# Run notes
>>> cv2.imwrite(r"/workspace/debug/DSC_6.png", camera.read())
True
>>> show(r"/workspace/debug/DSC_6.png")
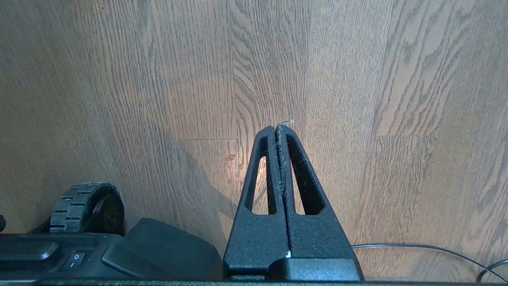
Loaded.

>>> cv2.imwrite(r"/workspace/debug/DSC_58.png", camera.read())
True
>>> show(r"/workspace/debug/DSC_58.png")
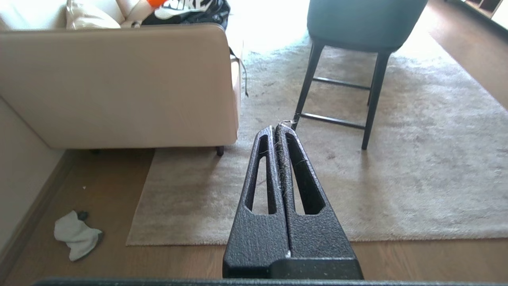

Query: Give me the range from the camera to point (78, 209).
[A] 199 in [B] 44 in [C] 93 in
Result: B
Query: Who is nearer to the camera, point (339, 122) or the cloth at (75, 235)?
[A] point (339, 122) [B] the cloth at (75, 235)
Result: B
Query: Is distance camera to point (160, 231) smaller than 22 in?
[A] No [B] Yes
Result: A
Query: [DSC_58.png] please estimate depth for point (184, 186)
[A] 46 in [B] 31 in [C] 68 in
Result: A
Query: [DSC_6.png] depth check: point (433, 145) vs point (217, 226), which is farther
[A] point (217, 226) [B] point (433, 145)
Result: A
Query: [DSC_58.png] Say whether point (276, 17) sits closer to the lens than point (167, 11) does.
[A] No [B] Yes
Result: A
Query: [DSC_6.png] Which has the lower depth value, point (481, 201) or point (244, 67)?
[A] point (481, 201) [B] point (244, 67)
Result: B
